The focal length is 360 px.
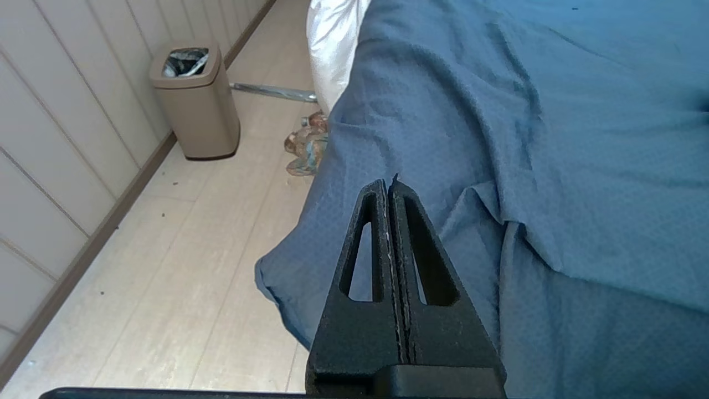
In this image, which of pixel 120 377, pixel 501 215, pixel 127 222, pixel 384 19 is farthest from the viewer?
pixel 127 222

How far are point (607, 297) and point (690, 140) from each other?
212 millimetres

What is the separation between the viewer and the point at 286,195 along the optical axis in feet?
3.993

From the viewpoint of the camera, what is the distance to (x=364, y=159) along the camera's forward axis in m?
0.356

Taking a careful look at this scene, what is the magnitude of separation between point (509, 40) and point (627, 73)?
15.3 cm

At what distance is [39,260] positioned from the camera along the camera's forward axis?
0.920 metres

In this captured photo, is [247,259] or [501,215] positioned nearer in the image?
[501,215]

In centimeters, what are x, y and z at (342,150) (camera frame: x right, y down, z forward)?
(-1.3, -5.6, 36.8)

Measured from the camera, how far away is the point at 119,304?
967 millimetres

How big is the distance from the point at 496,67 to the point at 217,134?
40.40 inches

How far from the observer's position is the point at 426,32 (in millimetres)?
456

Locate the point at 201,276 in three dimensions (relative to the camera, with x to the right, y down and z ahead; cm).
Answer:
(-43.7, 20.1, 102.0)

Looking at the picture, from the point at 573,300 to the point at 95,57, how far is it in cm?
120.3

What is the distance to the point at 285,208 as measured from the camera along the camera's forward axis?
1.177 meters

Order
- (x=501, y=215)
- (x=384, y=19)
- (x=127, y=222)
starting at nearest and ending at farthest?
1. (x=501, y=215)
2. (x=384, y=19)
3. (x=127, y=222)

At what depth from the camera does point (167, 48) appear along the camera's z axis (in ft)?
3.787

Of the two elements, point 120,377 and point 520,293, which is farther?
point 120,377

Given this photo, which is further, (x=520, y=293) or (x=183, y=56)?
(x=183, y=56)

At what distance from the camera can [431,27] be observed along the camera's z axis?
46.5 cm

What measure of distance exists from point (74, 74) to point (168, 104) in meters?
0.249

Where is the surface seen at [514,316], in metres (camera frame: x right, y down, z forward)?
(0.141, 0.098, 0.315)

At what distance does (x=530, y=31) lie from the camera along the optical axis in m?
0.499

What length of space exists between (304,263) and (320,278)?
2.3cm
